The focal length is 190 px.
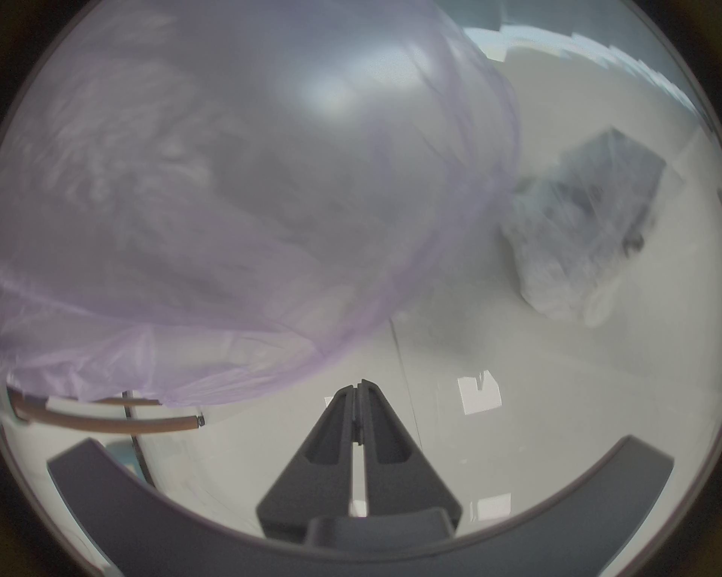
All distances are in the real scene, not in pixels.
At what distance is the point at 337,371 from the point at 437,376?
0.269ft

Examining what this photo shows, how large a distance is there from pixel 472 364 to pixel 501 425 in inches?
2.04

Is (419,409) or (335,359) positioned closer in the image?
(419,409)

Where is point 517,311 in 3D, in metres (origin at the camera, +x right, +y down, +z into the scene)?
(0.107, 0.015, 0.110)

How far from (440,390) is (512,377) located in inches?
2.03

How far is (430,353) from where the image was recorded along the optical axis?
13.1 cm

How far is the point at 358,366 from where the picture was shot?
153 millimetres

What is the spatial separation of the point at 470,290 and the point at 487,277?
1.6 centimetres

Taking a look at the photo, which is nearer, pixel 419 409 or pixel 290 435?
pixel 419 409

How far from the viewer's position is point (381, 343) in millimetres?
150

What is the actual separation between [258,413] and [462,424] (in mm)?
227

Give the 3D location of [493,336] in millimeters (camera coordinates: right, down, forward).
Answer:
(91, 32, 114)

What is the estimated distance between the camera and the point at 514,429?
9.4 cm

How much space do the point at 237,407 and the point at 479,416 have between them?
294mm

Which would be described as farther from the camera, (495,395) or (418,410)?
(418,410)

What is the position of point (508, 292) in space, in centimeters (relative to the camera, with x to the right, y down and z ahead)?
(10.3, 0.3, 11.5)

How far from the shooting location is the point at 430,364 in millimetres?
129

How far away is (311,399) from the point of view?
0.546ft

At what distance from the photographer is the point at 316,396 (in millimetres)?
165

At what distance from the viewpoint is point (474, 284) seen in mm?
127

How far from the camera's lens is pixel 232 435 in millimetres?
224
